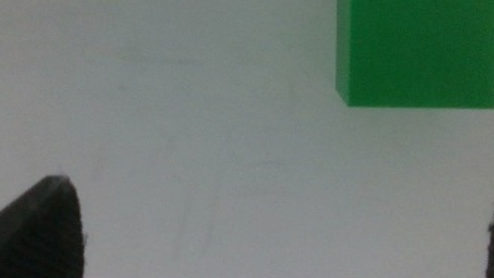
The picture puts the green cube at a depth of 22.5 cm.
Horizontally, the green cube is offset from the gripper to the right.
